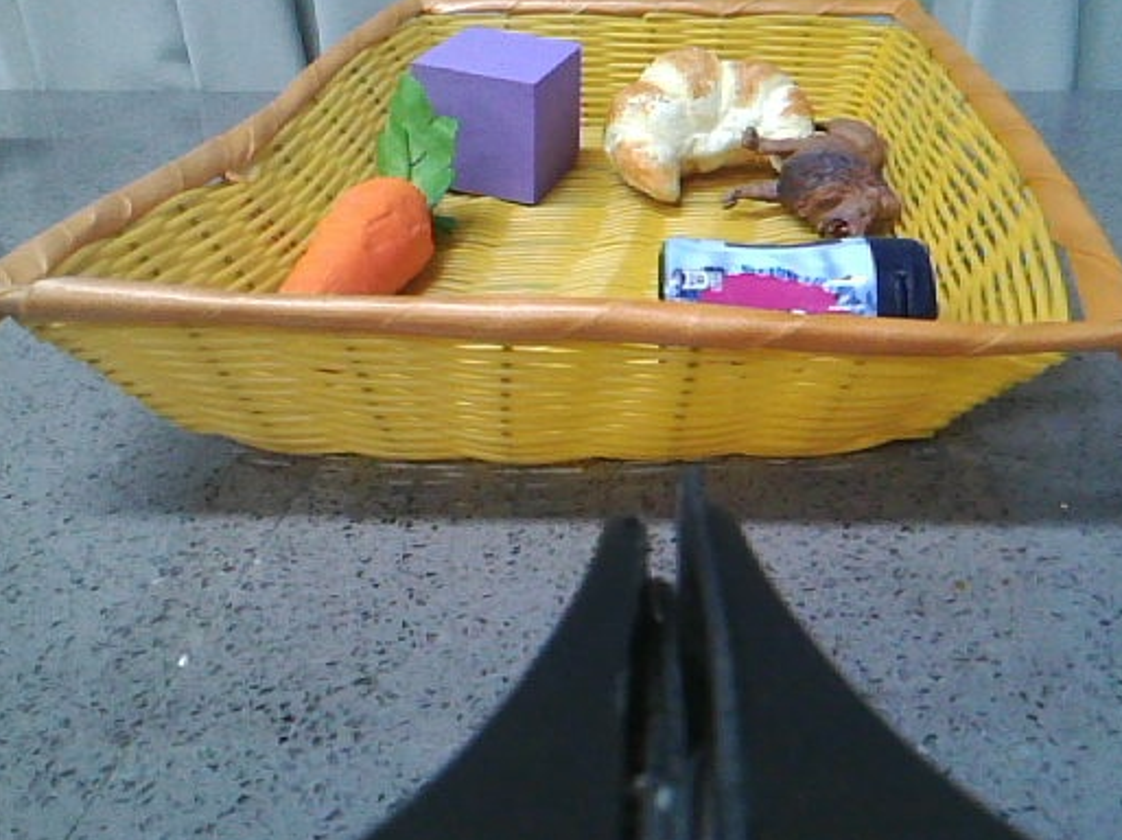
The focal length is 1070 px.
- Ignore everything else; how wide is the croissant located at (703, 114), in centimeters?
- The croissant located at (703, 114): about 6.2 centimeters.
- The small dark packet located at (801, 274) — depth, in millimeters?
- Roughly 307 millimeters from the viewpoint.
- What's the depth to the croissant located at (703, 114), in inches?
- Roughly 19.5 inches from the viewpoint.
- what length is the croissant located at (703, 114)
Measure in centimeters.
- 9.3 centimeters, roughly.
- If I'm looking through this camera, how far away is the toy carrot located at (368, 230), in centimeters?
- It's about 38.3 centimeters away.
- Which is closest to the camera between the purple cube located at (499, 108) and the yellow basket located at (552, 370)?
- The yellow basket sits closer.
